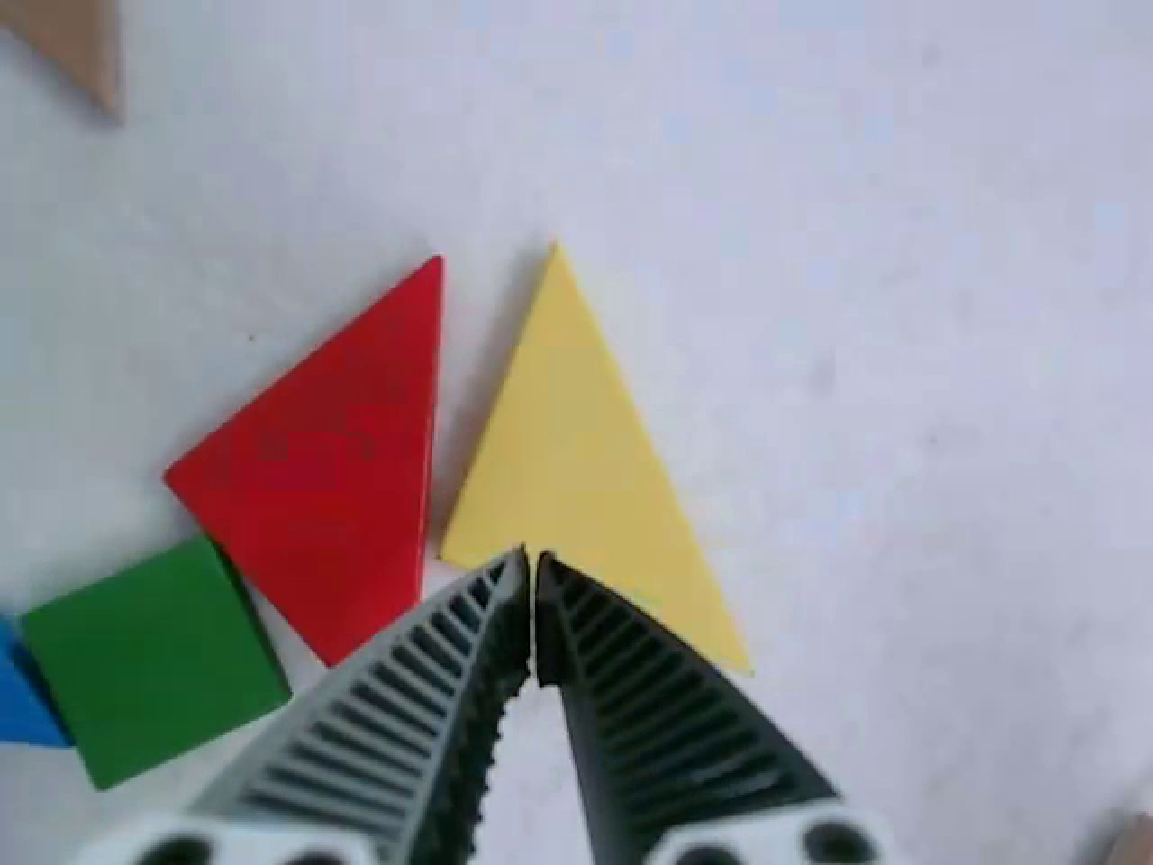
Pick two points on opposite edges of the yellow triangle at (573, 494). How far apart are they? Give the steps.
True size ≈ 4.4 cm
Opposite edges: (442, 555), (658, 456)
Size in pixels = √((658 − 442)² + (555 − 456)²) = 238 px
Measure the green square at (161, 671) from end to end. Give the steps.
True size ≈ 3.2 cm
Opposite edges: (117, 576), (196, 746)
Size in pixels = √((196 − 117)² + (746 − 576)²) = 187 px
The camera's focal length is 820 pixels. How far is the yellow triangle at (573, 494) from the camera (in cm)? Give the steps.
Depth = focal length × true size / size in pixels = 820 × 4.4 / 238 = 15.2 cm
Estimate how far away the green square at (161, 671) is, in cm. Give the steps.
Depth = focal length × true size / size in pixels = 820 × 3.2 / 187 = 14.0 cm
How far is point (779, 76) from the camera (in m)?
0.168
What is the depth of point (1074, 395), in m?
0.175
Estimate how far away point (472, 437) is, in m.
0.159
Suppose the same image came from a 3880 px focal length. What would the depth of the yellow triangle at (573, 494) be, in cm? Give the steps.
Depth = focal length × true size / size in pixels = 3880 × 4.4 / 238 = 71.7 cm
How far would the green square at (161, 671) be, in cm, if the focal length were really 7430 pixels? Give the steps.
Depth = focal length × true size / size in pixels = 7430 × 3.2 / 187 = 127.1 cm
